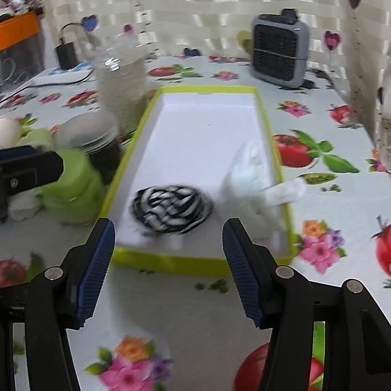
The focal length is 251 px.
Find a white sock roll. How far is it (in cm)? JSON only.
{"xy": [253, 185], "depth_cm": 18.1}
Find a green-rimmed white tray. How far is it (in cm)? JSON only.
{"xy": [201, 261], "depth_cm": 16.4}
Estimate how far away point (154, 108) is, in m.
0.351
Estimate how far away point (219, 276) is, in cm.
18.0
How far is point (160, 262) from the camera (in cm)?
17.6
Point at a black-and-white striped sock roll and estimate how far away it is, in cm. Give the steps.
Position in the image: (172, 208)
Endpoints: (130, 213), (213, 206)
Span in the image = √((213 - 130)² + (213 - 206)²) = 83 px
Real span ≈ 7.4 cm
Distance = focal length × real span / span in the image = 251 × 7.4 / 83 = 22.4 cm
